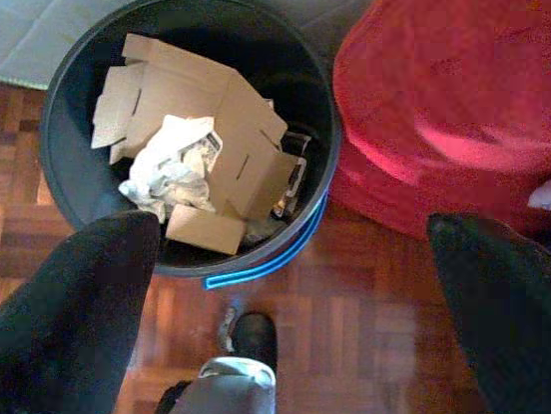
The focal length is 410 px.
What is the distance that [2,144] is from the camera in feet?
2.294

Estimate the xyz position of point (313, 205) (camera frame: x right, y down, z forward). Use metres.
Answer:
(0.037, -0.002, 0.390)

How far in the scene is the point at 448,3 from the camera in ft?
0.612

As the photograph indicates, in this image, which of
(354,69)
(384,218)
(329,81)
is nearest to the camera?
(354,69)

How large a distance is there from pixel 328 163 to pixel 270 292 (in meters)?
0.317

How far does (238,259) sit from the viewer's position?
0.397 meters

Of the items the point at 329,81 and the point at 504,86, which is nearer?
the point at 504,86

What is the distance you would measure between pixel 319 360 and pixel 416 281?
0.657ft

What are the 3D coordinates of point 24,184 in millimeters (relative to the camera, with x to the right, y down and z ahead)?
(-425, -38, 689)

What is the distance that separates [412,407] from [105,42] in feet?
2.162

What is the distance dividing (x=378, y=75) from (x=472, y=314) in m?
0.242

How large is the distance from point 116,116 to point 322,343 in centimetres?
44.9

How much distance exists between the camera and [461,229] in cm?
8.6

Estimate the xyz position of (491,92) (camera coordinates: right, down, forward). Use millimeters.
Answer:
(111, -58, 201)

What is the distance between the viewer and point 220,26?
44.8 centimetres

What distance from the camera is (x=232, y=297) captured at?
2.142 ft

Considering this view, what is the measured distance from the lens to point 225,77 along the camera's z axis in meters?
0.499

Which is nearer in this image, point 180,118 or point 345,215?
point 180,118

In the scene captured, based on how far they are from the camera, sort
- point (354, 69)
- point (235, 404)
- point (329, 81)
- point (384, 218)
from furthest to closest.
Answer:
point (384, 218), point (329, 81), point (354, 69), point (235, 404)

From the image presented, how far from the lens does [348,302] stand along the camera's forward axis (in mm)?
648

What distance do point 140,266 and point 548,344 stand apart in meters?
0.080

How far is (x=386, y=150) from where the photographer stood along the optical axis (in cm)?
37.0
